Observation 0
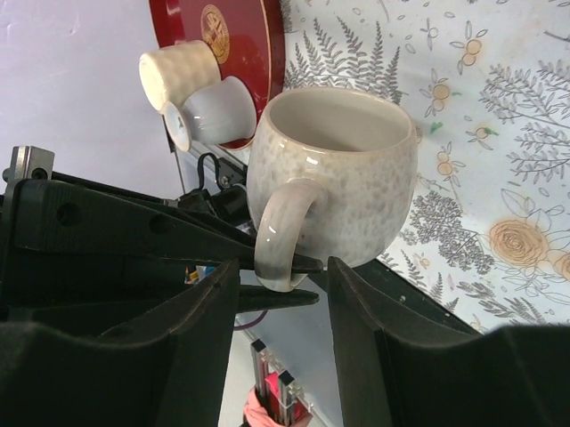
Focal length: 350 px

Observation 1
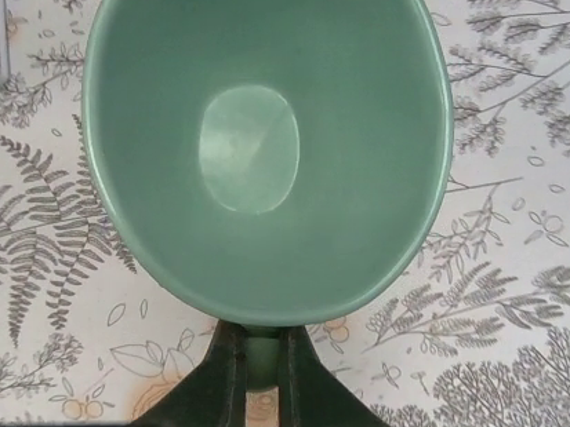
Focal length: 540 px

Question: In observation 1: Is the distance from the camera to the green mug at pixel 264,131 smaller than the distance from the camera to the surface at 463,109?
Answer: yes

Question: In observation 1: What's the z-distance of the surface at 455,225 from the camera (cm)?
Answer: approximately 24.5 cm

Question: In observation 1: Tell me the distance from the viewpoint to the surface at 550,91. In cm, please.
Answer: approximately 24.8 cm

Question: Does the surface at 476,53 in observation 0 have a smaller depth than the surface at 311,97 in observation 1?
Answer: no

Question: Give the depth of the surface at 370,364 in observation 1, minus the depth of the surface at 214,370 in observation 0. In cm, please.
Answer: 13.9 cm

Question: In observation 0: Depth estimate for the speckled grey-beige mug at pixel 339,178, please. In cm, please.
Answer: approximately 15.5 cm

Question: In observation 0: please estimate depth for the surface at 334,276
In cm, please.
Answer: approximately 12.5 cm

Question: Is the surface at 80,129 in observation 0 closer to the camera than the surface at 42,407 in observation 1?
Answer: no

